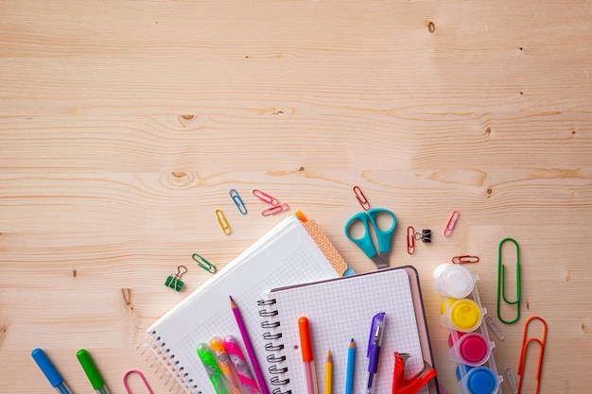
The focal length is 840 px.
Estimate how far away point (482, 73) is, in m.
0.985
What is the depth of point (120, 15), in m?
0.990
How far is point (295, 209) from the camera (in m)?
0.984
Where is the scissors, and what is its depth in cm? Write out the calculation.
Location: (367, 237)
Edges: (365, 211), (384, 267)
Size in pixels = √((384 − 365)² + (267 − 211)²) = 59 px
Real size ≈ 6.9 cm
Distance = focal length × real size ÷ size in pixels = 840 × 6.9 ÷ 59 = 98.2 cm
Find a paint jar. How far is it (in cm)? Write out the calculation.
Location: (454, 281)
Edges: (434, 278), (474, 283)
Size in pixels = √((474 − 434)² + (283 − 278)²) = 40 px
Real size ≈ 4.5 cm
Distance = focal length × real size ÷ size in pixels = 840 × 4.5 ÷ 40 = 94.5 cm
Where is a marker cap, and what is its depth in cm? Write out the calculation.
Location: (90, 368)
Edges: (79, 350), (100, 387)
Size in pixels = √((100 − 79)² + (387 − 350)²) = 43 px
Real size ≈ 5.0 cm
Distance = focal length × real size ÷ size in pixels = 840 × 5.0 ÷ 43 = 97.7 cm
